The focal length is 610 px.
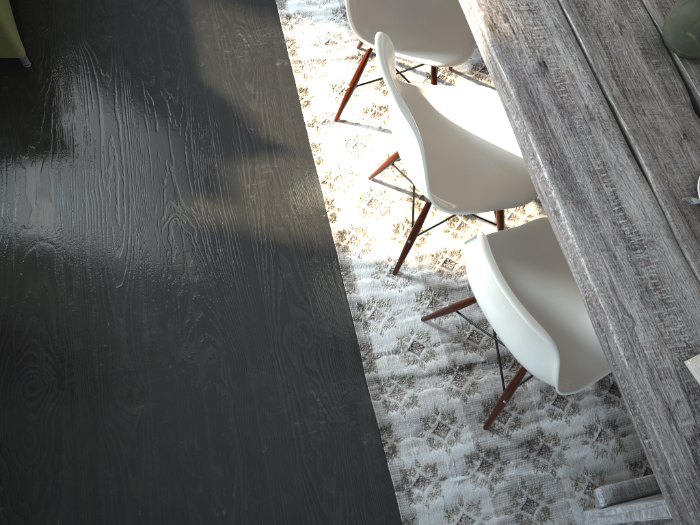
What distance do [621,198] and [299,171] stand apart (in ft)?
3.93

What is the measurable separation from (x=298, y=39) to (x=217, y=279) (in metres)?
1.10

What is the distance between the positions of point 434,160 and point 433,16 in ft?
1.95

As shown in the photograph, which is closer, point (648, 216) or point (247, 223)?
point (648, 216)

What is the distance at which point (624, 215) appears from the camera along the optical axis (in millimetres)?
1297

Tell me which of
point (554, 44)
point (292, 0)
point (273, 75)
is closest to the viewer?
point (554, 44)

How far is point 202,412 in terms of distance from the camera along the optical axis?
182cm

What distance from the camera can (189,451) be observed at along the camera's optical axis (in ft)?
5.79

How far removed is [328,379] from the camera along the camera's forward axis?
74.3 inches

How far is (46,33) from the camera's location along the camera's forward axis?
7.86 ft

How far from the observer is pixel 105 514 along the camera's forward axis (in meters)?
1.68

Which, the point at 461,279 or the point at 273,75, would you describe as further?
the point at 273,75

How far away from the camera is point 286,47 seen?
2464mm

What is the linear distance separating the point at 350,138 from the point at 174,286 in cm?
85

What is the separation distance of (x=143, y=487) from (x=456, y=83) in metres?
1.84

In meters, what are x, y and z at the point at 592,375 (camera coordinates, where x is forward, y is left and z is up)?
(1.50, -0.60, -0.28)

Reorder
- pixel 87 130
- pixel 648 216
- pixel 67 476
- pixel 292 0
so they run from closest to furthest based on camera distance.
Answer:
pixel 648 216 → pixel 67 476 → pixel 87 130 → pixel 292 0

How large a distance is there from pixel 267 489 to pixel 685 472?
3.61ft

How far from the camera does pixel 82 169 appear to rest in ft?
7.03

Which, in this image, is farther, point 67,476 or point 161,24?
point 161,24

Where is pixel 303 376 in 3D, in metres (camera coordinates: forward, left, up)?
(1.89, 0.14, -0.35)

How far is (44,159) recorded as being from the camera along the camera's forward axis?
2149 millimetres

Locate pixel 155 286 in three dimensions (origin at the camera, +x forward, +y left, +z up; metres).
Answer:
(1.98, 0.63, -0.08)
